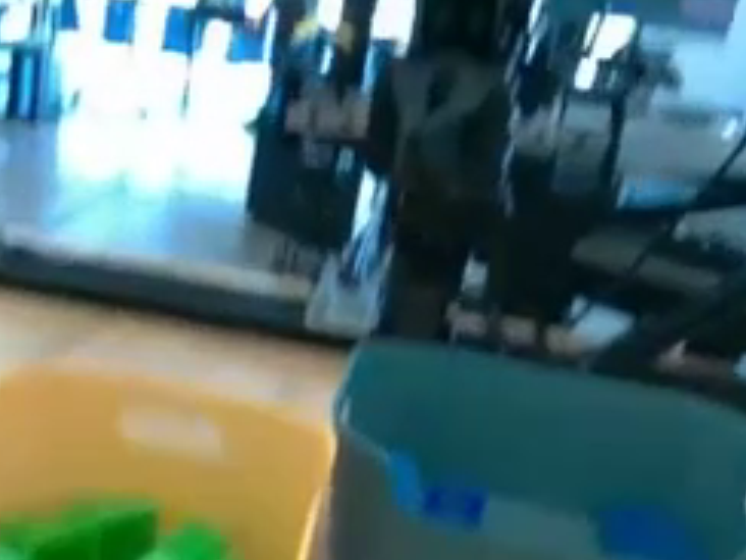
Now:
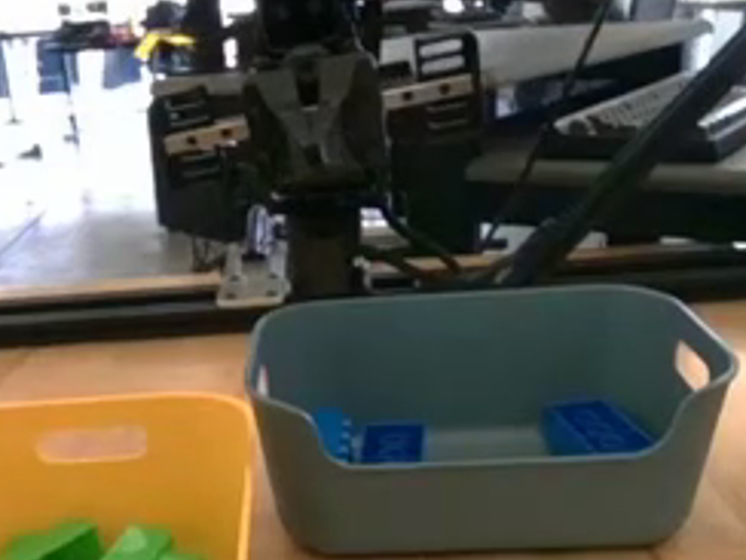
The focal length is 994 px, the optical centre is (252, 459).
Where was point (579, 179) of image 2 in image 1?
[685, 286]
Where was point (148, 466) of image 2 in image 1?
[220, 466]
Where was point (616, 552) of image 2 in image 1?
out of view
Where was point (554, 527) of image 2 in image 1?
out of view
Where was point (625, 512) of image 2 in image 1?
out of view
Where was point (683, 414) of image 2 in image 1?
out of view
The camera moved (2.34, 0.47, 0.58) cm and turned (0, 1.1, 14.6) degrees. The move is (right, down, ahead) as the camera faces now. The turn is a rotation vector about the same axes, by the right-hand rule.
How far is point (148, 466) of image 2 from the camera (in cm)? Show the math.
Match in image 1: (220, 466)
Lens distortion: small
With the camera's turn undone = (220, 466) rotated by (0, -1.1, -14.6) degrees = (204, 476)
Disparity in x = 204 - 148 = 56 px
Pixels from centre = 204 - 252 = -48 px
Depth = (focal length * move right - pixels from centre * move ahead) / disparity = (994 * 2.34 - (-48) * 0.58) / 56 = (2325.96 - (-27.84)) / 56 = 2353.8 / 56 = 42.0 cm
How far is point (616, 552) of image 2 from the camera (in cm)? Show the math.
Match in image 1: out of view, so can't triangulate
Depth: about 42.7 cm
